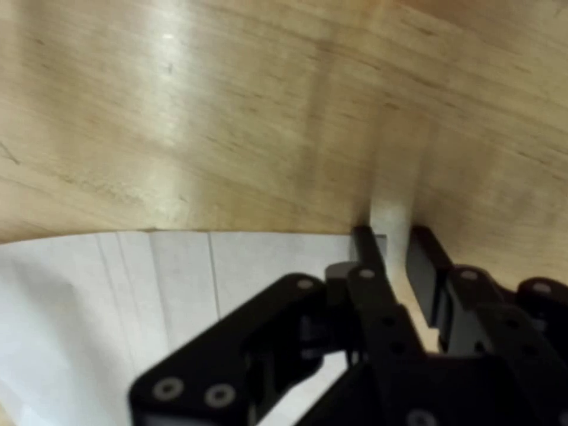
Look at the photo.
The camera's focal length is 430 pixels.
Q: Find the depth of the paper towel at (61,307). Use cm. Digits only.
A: 20.1
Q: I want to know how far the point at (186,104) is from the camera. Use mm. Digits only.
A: 162
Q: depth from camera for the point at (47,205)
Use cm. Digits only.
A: 18.8
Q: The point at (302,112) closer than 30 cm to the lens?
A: yes
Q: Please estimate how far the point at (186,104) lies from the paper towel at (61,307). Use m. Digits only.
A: 0.111
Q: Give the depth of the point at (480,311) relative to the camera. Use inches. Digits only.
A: 3.9
